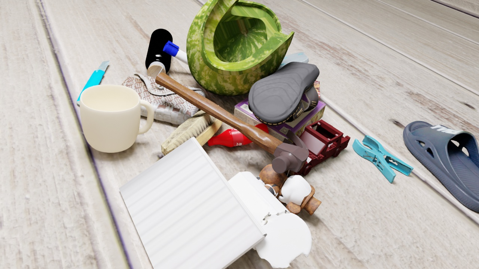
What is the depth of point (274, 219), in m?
0.443
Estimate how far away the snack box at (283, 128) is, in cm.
75.0
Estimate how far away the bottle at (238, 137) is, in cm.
67.2
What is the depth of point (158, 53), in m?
0.846
